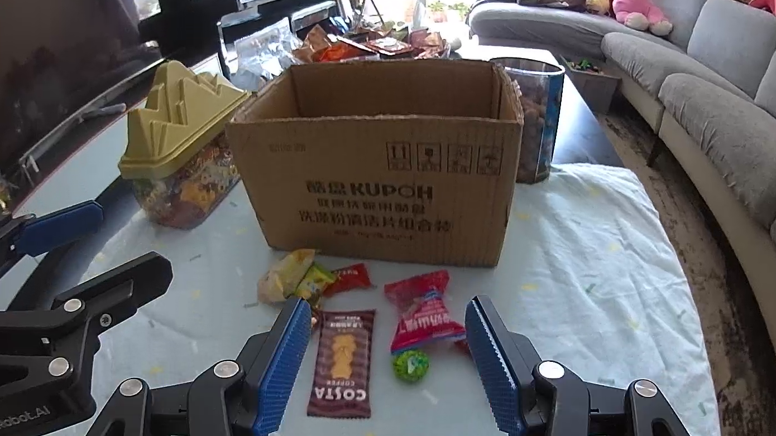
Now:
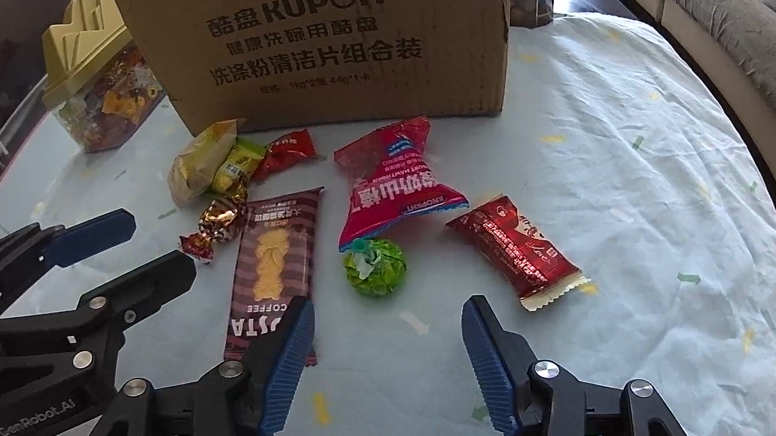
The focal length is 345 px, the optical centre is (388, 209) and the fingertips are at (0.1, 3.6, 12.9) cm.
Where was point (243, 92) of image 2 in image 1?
[321, 229]
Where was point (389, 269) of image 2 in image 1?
[420, 367]
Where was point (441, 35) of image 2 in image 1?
[464, 222]
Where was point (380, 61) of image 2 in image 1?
[422, 231]
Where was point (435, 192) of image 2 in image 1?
[450, 326]
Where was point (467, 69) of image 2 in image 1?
[477, 241]
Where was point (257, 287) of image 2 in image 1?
[333, 370]
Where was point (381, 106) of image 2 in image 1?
[417, 256]
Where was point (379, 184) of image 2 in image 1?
[418, 318]
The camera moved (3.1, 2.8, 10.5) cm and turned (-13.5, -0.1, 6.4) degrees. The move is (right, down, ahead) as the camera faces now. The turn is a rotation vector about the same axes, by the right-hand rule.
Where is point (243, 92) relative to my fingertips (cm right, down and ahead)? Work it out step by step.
Same point in image 1: (321, 229)
Lens distortion: too large to triangulate
Depth by eye ≈ 19.8 cm
Right of the camera ≈ -9.3 cm
Down from the camera ≈ -7.6 cm
Offset = (right, down, depth) - fingertips = (-9.3, -7.6, 19.8) - (0.1, 3.6, 12.9) = (-9.4, -11.2, 6.9) cm
If I closed now, would that point be between the fingertips? no
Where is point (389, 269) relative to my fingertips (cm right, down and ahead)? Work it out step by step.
Same point in image 1: (420, 367)
Lens distortion: too large to triangulate
Depth by eye ≈ 13.3 cm
Right of the camera = (x - centre x) · depth / focal length = (389 - 388) · 13.3 / 345 = 0.0 cm
Down from the camera = (y - centre y) · depth / focal length = (269 - 209) · 13.3 / 345 = 2.3 cm
Offset = (right, down, depth) - fingertips = (0.0, 2.3, 13.3) - (0.1, 3.6, 12.9) = (-0.1, -1.3, 0.4) cm
If I closed now, would that point be between the fingertips? maybe
